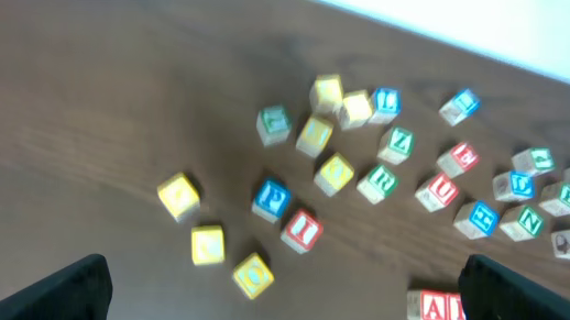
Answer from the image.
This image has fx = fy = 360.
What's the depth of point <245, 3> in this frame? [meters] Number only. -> 0.493
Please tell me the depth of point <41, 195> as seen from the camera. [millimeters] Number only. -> 358
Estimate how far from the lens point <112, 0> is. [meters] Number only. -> 0.453
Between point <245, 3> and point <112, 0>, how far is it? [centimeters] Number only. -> 17.4
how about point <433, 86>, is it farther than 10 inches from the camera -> yes
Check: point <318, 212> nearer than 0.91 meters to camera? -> yes
